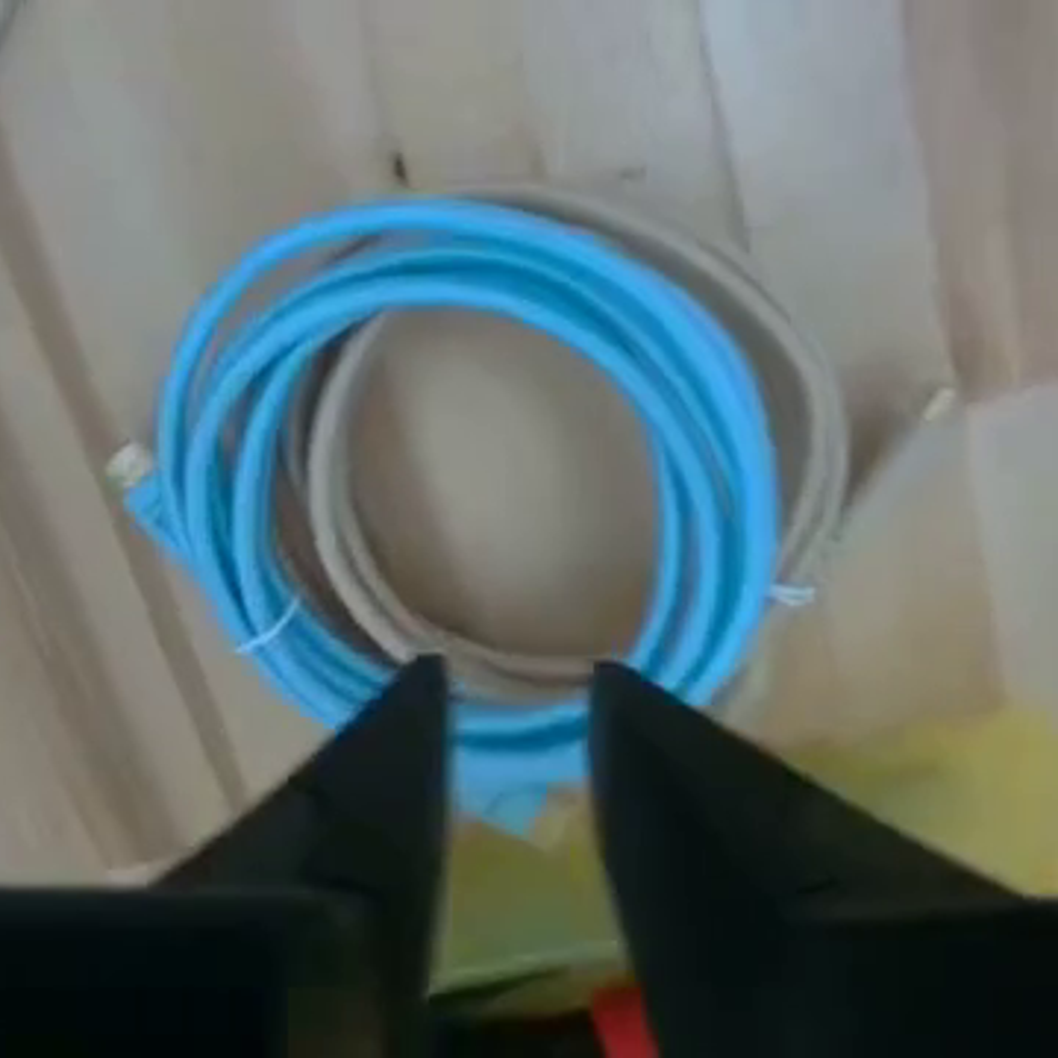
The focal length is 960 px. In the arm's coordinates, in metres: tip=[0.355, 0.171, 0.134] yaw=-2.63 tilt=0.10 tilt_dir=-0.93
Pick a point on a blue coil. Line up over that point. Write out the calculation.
Blue coil: pixel (474, 474)
Going straight down, the gripper lands at: (482, 462)
Error right in the picture ≈ -0.002 m
Error up in the picture ≈ -0.003 m
Picture right, in the arm's axes = (cos(yaw), sin(yaw)) = (cos(-2.63), sin(-2.63)) = (-0.872, -0.490)
Picture up, in the arm's axes = (-sin(yaw), cos(yaw)) = (0.490, -0.872)
Move = error right × picture right + error up × picture up = -0.002 × (-0.872, -0.490) + (-0.003) × (0.490, -0.872) = (0.000, 0.004) m
Goal = tip + move = (0.355, 0.171) + (0.000, 0.004) = (0.355, 0.175) m
Length of the move = √(0.000² + 0.004²) = 0.004 m
Lined up before moving (within 0.02 m)? 0.004 < 0.02, so yes
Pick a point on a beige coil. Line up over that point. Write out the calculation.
Beige coil: pixel (374, 512)
Going straight down, the gripper lands at: (482, 462)
Error right in the picture ≈ -0.028 m
Error up in the picture ≈ -0.014 m
Picture right, in the arm's axes = (cos(yaw), sin(yaw)) = (cos(-2.63), sin(-2.63)) = (-0.872, -0.490)
Picture up, in the arm's axes = (-sin(yaw), cos(yaw)) = (0.490, -0.872)
Move = error right × picture right + error up × picture up = -0.028 × (-0.872, -0.490) + (-0.014) × (0.490, -0.872) = (0.018, 0.026) m
Goal = tip + move = (0.355, 0.171) + (0.018, 0.026) = (0.373, 0.197) m
Length of the move = √(0.018² + 0.026²) = 0.032 m
Lined up before moving (within 0.02 m)? 0.032 ≥ 0.02, so no
